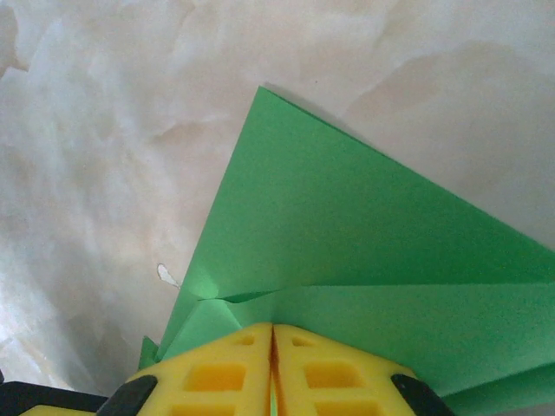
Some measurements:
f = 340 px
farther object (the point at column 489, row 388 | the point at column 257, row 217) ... the point at column 257, row 217
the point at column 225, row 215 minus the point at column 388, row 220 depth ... 0.9 in
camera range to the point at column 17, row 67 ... 5.6 in
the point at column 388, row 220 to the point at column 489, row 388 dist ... 1.5 in
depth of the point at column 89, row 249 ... 5.4 in
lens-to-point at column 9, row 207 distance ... 6.8 in
